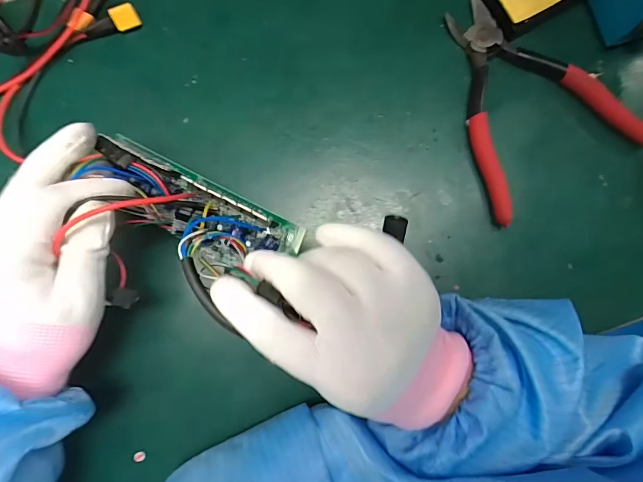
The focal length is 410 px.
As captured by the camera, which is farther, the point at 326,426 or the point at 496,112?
the point at 496,112

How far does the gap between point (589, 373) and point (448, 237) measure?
0.421 ft

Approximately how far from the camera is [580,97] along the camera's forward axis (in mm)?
326

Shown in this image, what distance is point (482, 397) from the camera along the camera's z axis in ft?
0.71

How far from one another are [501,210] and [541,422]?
14.5 centimetres

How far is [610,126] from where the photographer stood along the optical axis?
1.054ft

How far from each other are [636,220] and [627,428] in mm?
160

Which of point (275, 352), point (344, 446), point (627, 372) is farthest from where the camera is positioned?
point (627, 372)

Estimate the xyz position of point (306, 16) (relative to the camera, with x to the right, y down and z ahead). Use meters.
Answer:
(-0.012, -0.184, 0.329)

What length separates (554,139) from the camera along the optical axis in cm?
31.7

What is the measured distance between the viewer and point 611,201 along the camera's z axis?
313mm

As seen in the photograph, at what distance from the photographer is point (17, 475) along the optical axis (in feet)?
0.75

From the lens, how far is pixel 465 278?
309mm

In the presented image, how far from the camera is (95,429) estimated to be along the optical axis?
30.3 cm

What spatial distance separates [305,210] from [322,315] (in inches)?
5.58

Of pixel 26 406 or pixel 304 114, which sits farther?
pixel 304 114

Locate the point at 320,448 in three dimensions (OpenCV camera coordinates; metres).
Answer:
(0.000, 0.124, 0.248)

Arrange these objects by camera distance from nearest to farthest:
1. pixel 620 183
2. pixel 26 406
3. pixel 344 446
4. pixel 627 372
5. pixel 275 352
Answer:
pixel 275 352 → pixel 26 406 → pixel 344 446 → pixel 627 372 → pixel 620 183

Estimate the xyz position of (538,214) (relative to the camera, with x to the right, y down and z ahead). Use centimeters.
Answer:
(16.9, -2.0, 30.9)

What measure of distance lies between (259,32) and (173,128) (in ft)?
0.34

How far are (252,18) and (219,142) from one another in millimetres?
107

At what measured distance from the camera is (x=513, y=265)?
306mm

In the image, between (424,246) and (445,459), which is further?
(424,246)
